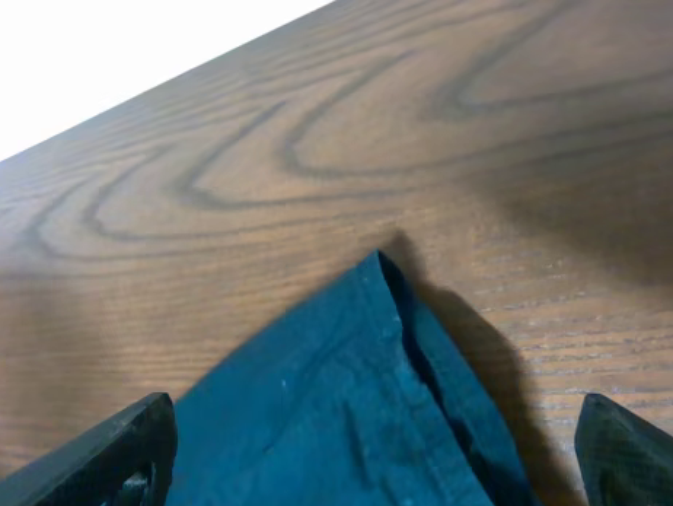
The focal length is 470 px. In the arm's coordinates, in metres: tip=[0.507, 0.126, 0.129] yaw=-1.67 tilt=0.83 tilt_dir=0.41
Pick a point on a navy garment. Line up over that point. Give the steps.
Navy garment: pixel (344, 430)
Going straight down, the gripper lands at: (517, 411)
Error right in the picture ~ -0.086 m
Error up in the picture ~ -0.012 m
Picture right, in the arm's axes = (cos(yaw), sin(yaw)) = (cos(-1.67), sin(-1.67)) = (-0.099, -0.995)
Picture up, in the arm's axes = (-sin(yaw), cos(yaw)) = (0.995, -0.099)
Move = error right * picture right + error up * picture up = -0.086 * (-0.099, -0.995) + (-0.012) * (0.995, -0.099) = (-0.003, 0.087) m
New position = tip + move = (0.507, 0.126) + (-0.003, 0.087) = (0.504, 0.213) m
Length of the move = sqrt((-0.003)**2 + 0.087**2) = 0.087 m
Lined up to begin with (within 0.02 m)? 0.087 >= 0.02, so no
